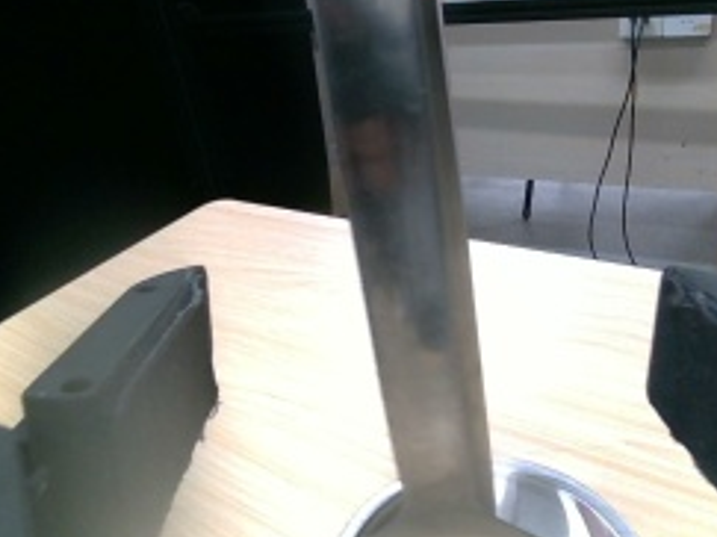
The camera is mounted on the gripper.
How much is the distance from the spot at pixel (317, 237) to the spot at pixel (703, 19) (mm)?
Around 1002 millimeters.
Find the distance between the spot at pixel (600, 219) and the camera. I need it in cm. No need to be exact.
Around 156 centimeters.
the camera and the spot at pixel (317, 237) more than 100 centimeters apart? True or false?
False.
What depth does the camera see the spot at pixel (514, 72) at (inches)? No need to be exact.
Around 57 inches.
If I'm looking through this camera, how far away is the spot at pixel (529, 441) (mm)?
Around 352 millimeters.
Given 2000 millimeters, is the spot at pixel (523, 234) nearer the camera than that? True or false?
True.
